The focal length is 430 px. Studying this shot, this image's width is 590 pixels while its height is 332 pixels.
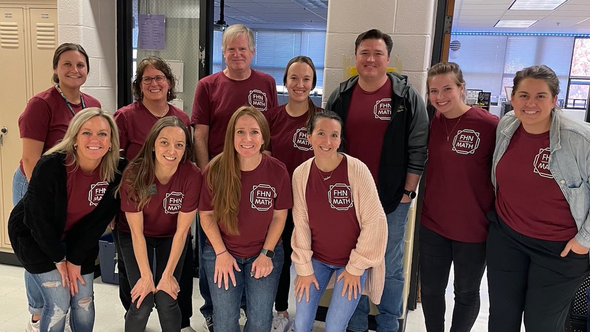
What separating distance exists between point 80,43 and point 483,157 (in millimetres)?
2688

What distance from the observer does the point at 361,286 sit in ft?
6.75

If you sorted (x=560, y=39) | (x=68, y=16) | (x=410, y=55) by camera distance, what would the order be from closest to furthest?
(x=410, y=55) → (x=68, y=16) → (x=560, y=39)

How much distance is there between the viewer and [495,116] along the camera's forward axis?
2.14 meters

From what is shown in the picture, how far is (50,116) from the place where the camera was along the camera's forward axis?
227 cm

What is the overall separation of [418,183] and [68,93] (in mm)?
1954

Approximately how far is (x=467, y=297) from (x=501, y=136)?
0.80 metres

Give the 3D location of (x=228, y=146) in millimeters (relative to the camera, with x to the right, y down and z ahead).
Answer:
(-317, -92, 2053)

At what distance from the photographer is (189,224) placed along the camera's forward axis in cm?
213

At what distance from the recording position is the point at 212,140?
2.48 metres

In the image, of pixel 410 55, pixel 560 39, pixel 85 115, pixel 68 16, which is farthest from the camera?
pixel 560 39

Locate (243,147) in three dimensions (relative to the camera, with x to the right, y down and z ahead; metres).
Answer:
(-0.24, -0.09, 2.02)

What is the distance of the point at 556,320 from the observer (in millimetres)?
1851

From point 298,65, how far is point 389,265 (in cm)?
116

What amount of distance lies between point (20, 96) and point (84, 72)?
120cm

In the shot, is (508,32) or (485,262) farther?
(508,32)

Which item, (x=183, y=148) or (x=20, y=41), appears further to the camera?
(x=20, y=41)

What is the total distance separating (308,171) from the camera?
207cm

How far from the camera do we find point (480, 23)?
31.5 ft

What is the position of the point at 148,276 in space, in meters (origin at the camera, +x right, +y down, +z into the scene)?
(-0.72, 0.54, 2.10)

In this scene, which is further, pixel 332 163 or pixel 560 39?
pixel 560 39

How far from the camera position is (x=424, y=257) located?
2178 mm

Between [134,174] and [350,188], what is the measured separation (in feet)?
3.40
